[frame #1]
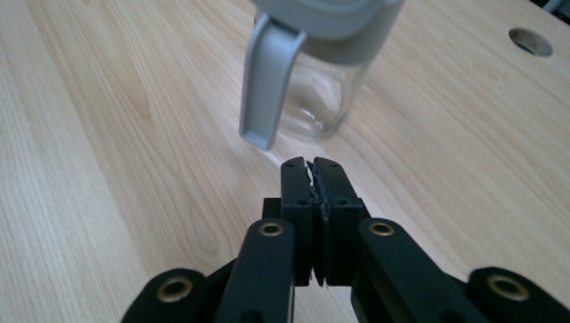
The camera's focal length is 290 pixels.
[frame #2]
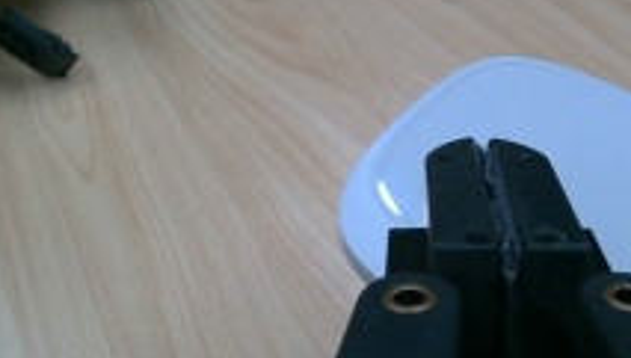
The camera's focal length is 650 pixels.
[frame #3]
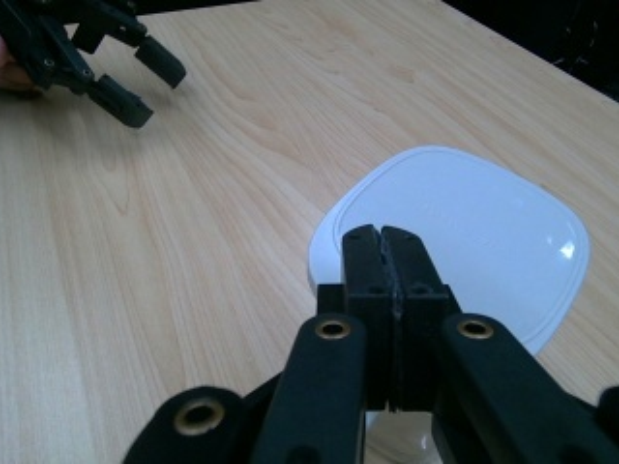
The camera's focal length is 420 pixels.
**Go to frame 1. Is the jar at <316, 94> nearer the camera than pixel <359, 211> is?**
no

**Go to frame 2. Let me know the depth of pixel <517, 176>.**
9.6 cm, roughly.

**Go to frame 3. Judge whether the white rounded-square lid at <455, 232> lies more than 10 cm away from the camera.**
yes

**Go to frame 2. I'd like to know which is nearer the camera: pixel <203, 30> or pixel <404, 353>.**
It's pixel <404, 353>.

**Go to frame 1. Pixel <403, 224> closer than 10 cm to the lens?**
no

